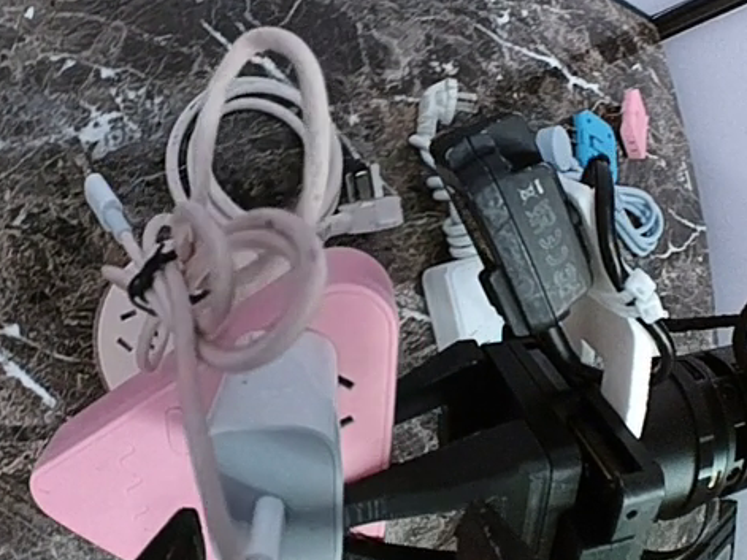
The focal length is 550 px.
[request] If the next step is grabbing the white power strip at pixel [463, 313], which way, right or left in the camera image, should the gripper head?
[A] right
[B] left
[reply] A
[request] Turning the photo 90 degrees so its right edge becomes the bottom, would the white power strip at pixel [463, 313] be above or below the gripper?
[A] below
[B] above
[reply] A
